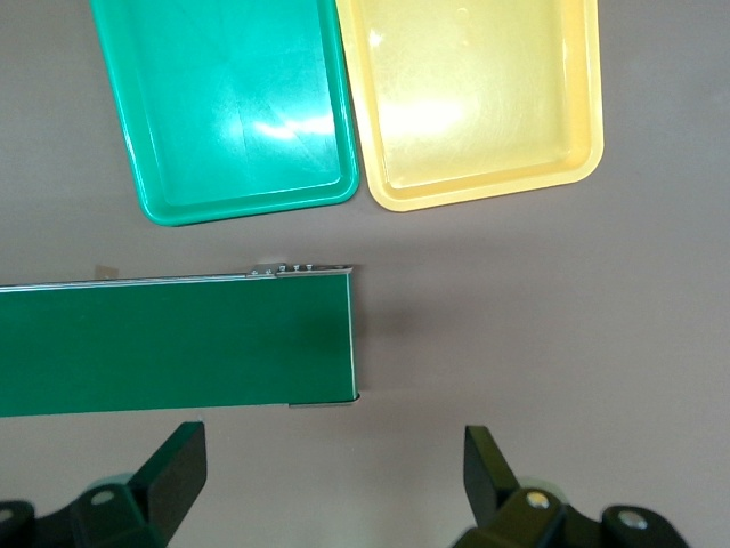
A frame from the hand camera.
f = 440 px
From the wrist camera view, how far is the shallow yellow plastic tray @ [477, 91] from the fingertips, in cm? Use a full sentence.
Answer: Right now, the shallow yellow plastic tray is 44.5 cm from the gripper tips.
